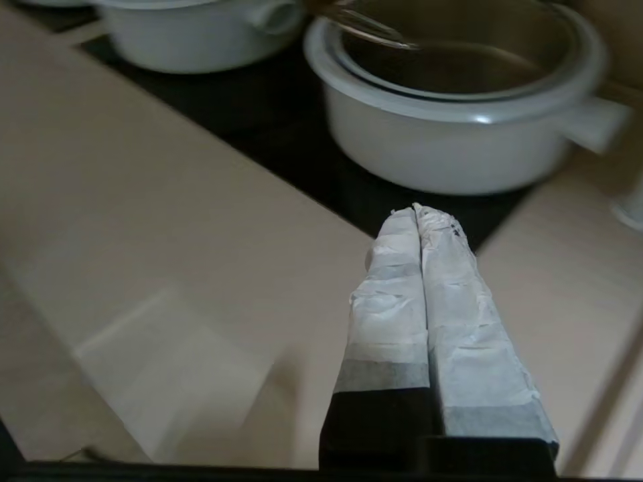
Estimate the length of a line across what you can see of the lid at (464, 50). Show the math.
True size ≈ 27.0 cm
Opposite edges: (333, 50), (577, 50)
Size in the image = 577 − 333 = 244 px
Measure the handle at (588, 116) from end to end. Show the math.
True size ≈ 5.3 cm
Opposite edges: (574, 106), (615, 134)
Size in the image = √((615 − 574)² + (134 − 106)²) = 50 px
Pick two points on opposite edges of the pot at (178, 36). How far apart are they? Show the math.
True size ≈ 27.6 cm
Opposite edges: (111, 36), (296, 36)
Size in the image = 296 − 111 = 185 px
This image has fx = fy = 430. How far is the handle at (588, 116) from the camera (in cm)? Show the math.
Distance from the camera = focal length × true size ÷ size in the image = 430 × 5.3 ÷ 50 = 45.6 cm
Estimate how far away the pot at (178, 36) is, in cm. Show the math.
Distance from the camera = focal length × true size ÷ size in the image = 430 × 27.6 ÷ 185 = 64.2 cm
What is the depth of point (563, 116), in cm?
43.1
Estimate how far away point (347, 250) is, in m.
0.403
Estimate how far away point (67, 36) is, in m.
0.744
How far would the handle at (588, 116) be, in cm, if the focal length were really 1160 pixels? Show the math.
Distance from the camera = focal length × true size ÷ size in the image = 1160 × 5.3 ÷ 50 = 123.0 cm
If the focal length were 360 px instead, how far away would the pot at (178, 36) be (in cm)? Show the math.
Distance from the camera = focal length × true size ÷ size in the image = 360 × 27.6 ÷ 185 = 53.7 cm
